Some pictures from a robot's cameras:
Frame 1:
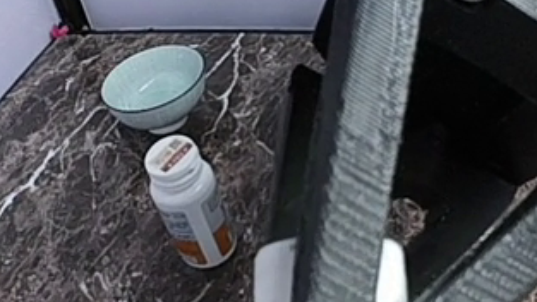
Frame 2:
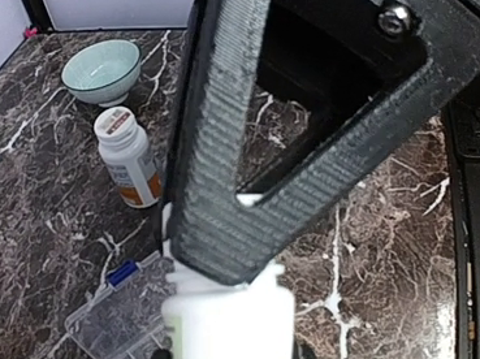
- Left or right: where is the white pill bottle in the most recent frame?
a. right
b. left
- b
